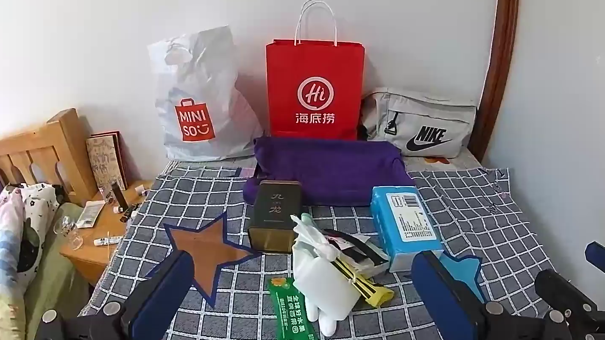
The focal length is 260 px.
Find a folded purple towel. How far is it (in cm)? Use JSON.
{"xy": [329, 168], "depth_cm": 62.1}
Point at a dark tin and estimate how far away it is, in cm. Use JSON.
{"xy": [275, 218], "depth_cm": 40.2}
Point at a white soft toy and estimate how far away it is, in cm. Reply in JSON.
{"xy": [323, 276], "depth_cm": 31.7}
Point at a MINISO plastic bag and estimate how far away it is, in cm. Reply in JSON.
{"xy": [200, 100], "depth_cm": 50.3}
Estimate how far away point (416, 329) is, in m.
0.309
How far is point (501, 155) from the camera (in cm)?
69.6
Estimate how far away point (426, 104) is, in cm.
62.4
